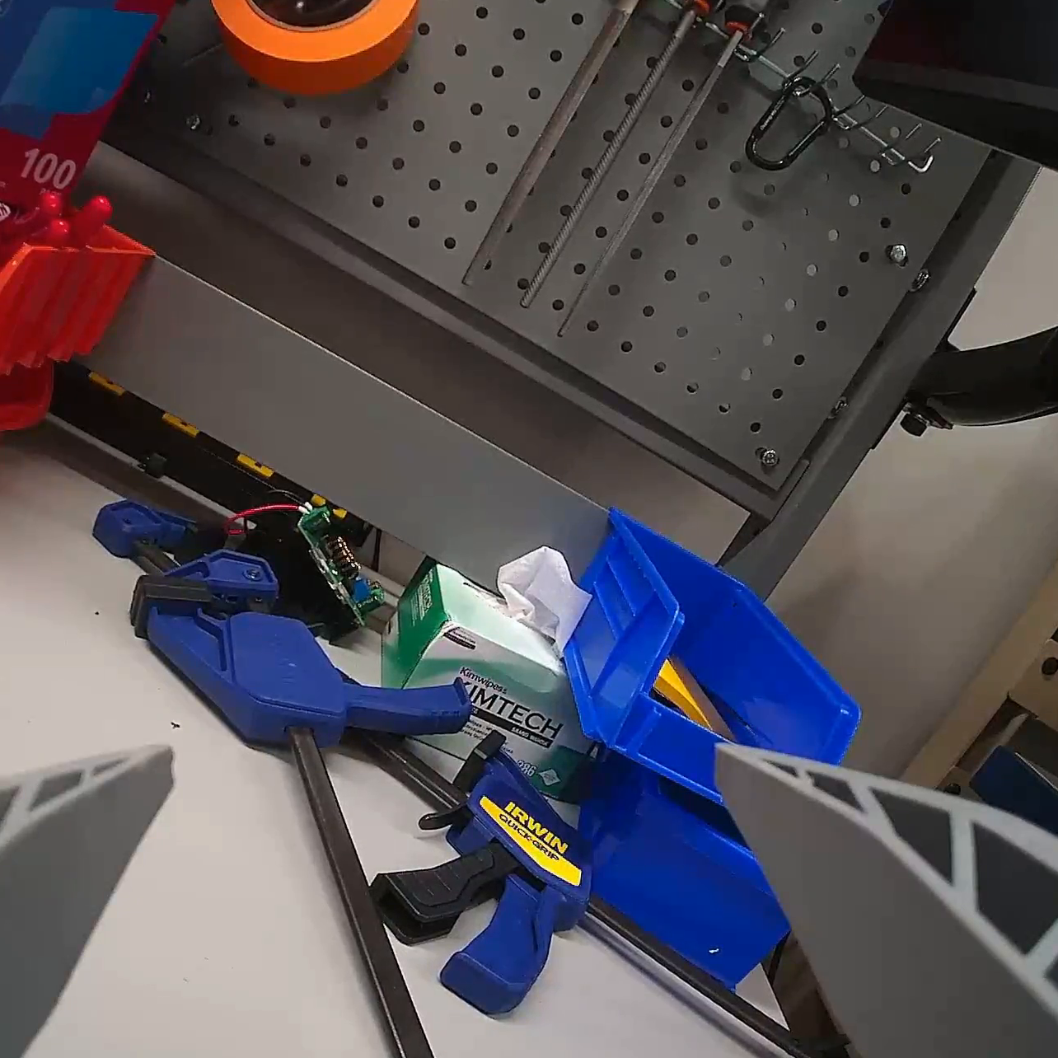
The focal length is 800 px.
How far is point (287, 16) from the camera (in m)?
0.420
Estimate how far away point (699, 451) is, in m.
0.522
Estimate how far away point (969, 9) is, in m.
0.278
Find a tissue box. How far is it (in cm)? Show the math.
Pixel: (456, 630)
Opposite edges: (459, 758), (528, 627)
Span in the image = √((528 - 459)² + (758 - 627)²) = 148 px
Physical span ≈ 8.4 cm
Distance = focal length × physical span / span in the image = 800 × 8.4 / 148 = 45.4 cm
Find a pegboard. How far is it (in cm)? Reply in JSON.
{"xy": [749, 296], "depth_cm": 49.0}
